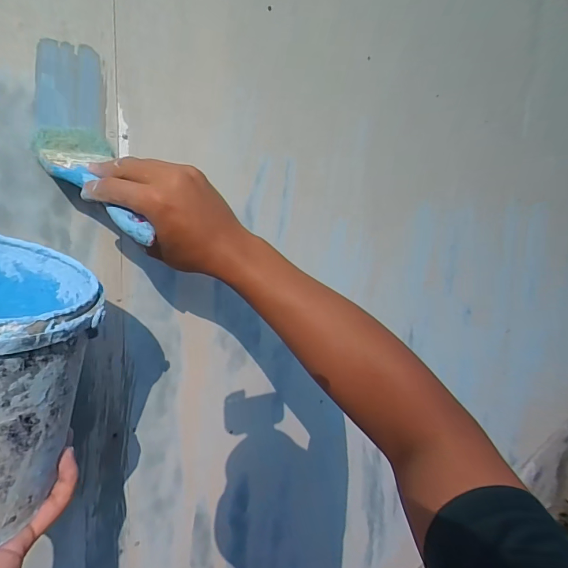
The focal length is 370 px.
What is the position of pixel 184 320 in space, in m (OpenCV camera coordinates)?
(-0.133, 0.049, 0.496)

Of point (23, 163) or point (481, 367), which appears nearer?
point (23, 163)

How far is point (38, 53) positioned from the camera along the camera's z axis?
1.188 ft

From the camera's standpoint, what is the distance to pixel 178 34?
447 mm

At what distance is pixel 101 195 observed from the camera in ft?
0.990

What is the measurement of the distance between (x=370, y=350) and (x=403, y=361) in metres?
0.029

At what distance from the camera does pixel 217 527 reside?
57.2 centimetres

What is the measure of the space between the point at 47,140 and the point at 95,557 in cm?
48.8

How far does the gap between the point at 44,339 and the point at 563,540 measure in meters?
0.335

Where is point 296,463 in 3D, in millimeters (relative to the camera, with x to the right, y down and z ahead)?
(24, 326, 671)

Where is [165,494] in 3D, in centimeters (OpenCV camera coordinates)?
(-16.2, 28.9, 50.7)

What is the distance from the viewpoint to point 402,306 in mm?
1219

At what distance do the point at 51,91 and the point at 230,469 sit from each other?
1.793 feet

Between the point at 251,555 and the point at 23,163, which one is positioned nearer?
the point at 23,163

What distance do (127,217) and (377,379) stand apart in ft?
0.821

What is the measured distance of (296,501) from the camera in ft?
2.235

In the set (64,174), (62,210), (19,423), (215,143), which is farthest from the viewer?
(215,143)

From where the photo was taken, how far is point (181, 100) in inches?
17.99

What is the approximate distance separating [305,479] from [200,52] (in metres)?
0.704

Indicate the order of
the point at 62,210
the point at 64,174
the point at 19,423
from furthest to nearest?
1. the point at 62,210
2. the point at 64,174
3. the point at 19,423

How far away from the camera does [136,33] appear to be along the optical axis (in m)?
0.416

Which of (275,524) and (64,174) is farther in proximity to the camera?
(275,524)

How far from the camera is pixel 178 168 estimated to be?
30.6 centimetres
